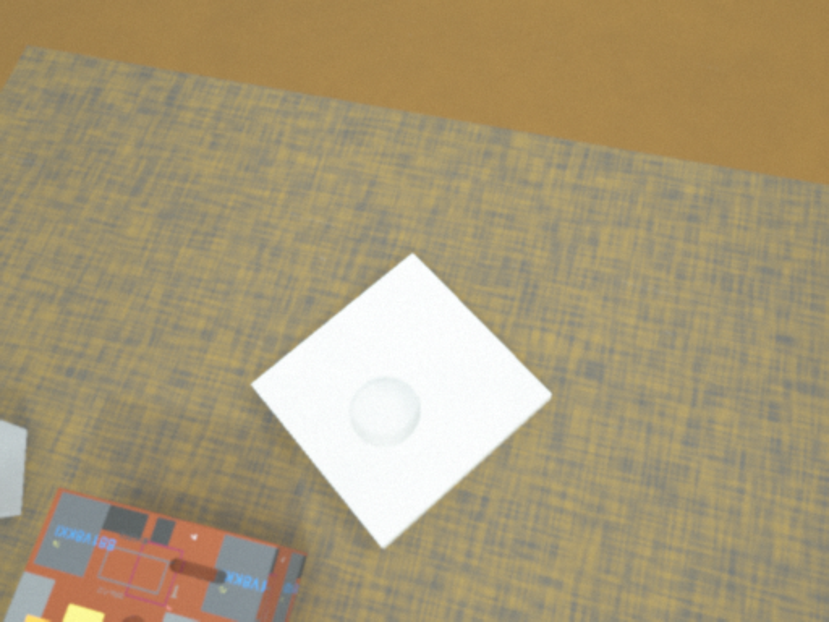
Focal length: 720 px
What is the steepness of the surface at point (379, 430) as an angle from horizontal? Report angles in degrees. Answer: approximately 0 deg
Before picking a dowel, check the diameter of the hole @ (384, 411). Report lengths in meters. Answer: approximately 0.031 m
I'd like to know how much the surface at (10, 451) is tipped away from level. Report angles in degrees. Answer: approximately 90 deg
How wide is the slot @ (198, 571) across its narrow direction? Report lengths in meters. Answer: approximately 0.005 m
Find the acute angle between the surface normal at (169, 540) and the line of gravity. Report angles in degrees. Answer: approximately 0 deg
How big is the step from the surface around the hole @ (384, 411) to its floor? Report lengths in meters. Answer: approximately 0.007 m
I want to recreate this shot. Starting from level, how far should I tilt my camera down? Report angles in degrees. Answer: approximately 68 deg
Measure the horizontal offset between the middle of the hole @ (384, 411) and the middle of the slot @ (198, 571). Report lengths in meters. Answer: approximately 0.088 m
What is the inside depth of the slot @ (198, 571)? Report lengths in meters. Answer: approximately 0.004 m
